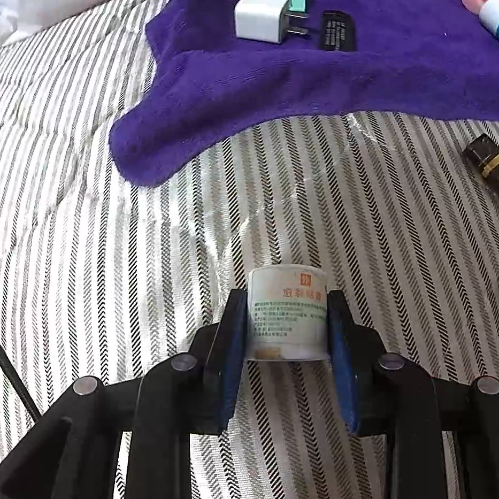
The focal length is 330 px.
Input: How wide must the gripper open to fit around the small white jar?
Output: 0.025 meters.
Input: which of the striped bed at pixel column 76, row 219 and the small white jar does the camera see from farther away
Output: The striped bed.
